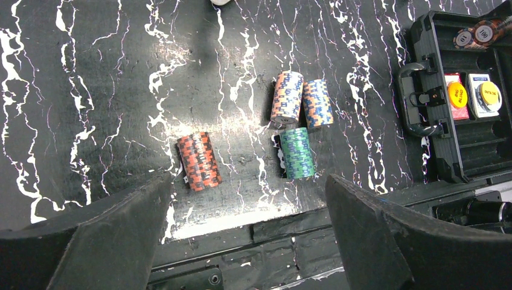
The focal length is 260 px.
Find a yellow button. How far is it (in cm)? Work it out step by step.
Pixel: (457, 93)
Edges: (454, 82), (461, 107)
Apparent span = √((461 − 454)² + (107 − 82)²) = 26 px
Actual span ≈ 4.9 cm
Depth = focal length × actual span ÷ apparent span = 260 × 4.9 ÷ 26 = 49.0 cm
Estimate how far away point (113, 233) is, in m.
0.089
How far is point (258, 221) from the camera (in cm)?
36.4
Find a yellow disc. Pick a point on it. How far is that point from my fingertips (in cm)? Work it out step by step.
Where the fingertips would meet: at (247, 178), depth ≈ 14.9 cm
Yellow disc: at (489, 90), depth ≈ 52.0 cm
Forward = object depth − fingertip depth = 52.0 − 14.9 = 37.1 cm
Right of the fingertips ≈ 48.4 cm
Down from the fingertips ≈ -13.2 cm
Total distance = √(forward² + right² + down²) = √(37.1² + 48.4² + (-13.2)²) = 62.4 cm
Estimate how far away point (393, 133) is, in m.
0.471
